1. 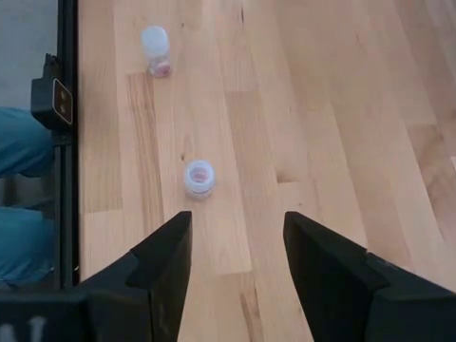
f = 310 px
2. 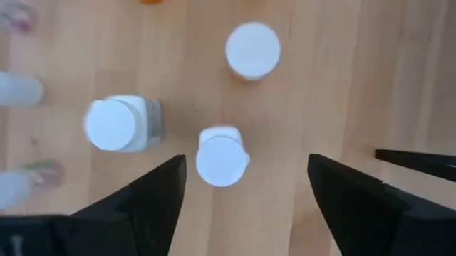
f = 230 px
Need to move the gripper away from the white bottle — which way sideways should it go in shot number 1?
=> right
